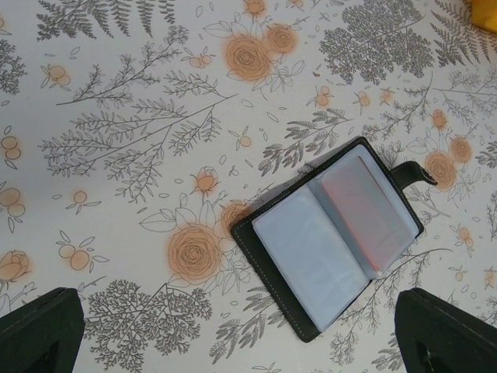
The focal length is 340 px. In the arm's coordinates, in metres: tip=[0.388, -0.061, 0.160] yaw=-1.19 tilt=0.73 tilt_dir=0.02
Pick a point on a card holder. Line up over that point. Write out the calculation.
Card holder: at (407, 174)
Spot straight below the gripper: (176, 284)
Offset right in the image ≈ 0.206 m
Offset up in the image ≈ 0.092 m
Image right, in the arm's axes = (cos(yaw), sin(yaw)) = (cos(-1.19), sin(-1.19)) = (0.372, -0.928)
Image up, in the arm's axes = (-sin(yaw), cos(yaw)) = (0.928, 0.372)
Move = offset right × image right + offset up × image up = 0.206 × (0.372, -0.928) + 0.092 × (0.928, 0.372) = (0.162, -0.157) m
New position = tip + move = (0.388, -0.061) + (0.162, -0.157) = (0.550, -0.218) m
Distance to move = √(0.162² + (-0.157)²) = 0.226 m
Lined up to begin with (within 0.02 m)? 0.226 ≥ 0.02, so no
